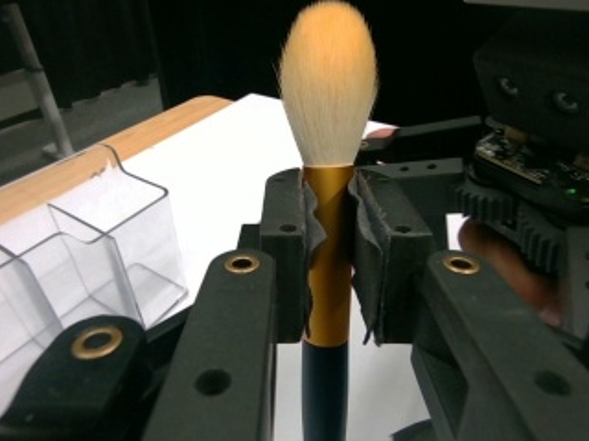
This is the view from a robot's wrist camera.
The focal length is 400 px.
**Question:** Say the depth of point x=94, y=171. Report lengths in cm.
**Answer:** Around 25.2 centimetres.

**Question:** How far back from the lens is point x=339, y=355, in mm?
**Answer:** It's about 100 millimetres away.

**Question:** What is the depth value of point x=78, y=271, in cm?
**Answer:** 19.8 centimetres.

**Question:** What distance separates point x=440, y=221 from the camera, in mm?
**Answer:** That's 161 millimetres.

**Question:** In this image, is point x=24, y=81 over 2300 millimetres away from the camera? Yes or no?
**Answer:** no

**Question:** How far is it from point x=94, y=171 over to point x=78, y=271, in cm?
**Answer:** I'd say 7.9 centimetres.

